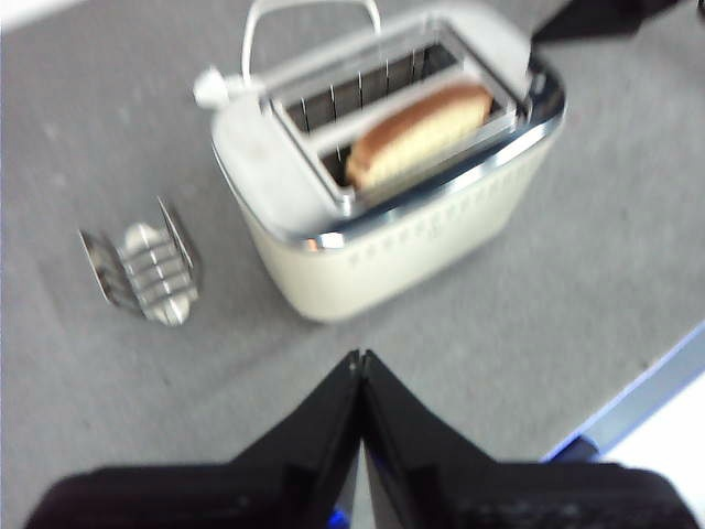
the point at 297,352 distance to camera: 46.8 cm
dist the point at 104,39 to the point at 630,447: 73.7 cm
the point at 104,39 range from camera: 62.6 cm
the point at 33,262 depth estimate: 50.3 cm
